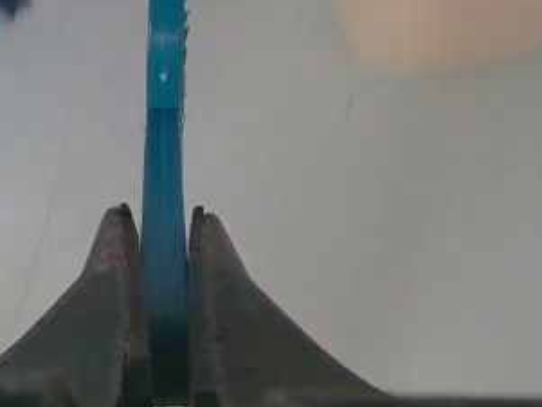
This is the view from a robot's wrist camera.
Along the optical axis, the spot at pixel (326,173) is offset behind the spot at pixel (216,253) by 44.5 cm.
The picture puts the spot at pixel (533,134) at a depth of 57.9 cm.
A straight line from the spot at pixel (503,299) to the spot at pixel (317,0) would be 25.8 cm long.
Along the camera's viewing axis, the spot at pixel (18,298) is 52.4 cm out.
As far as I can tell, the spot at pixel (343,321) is 53.1 cm from the camera.
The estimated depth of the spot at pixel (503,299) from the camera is 54.1 cm.
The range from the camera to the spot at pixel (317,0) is 60.6 cm.
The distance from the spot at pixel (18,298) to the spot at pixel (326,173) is 23.2 cm.
